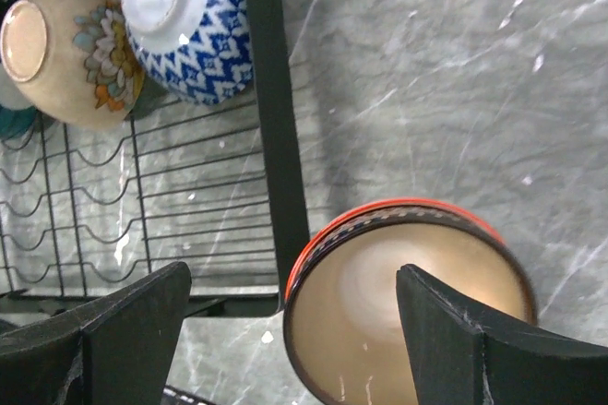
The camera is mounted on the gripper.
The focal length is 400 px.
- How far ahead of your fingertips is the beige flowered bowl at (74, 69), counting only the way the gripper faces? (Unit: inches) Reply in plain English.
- Only counting the approach direction, the beige flowered bowl at (74, 69) is forward of the fingertip plane by 7.4 in.
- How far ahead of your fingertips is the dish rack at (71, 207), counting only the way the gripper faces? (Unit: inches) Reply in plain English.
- Only counting the approach direction, the dish rack at (71, 207) is forward of the fingertip plane by 7.0 in.
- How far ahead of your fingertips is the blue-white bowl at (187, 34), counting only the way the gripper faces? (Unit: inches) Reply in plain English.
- Only counting the approach direction, the blue-white bowl at (187, 34) is forward of the fingertip plane by 6.5 in.
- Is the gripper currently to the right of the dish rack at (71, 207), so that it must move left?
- yes
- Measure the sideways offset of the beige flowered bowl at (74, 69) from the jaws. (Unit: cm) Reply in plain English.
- Centering the tool tip on the beige flowered bowl at (74, 69) calls for a sideways translation of 16.6 cm left.
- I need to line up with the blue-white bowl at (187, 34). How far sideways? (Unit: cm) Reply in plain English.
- The arm's lateral step to align the jaws with the blue-white bowl at (187, 34) is 7.0 cm left.
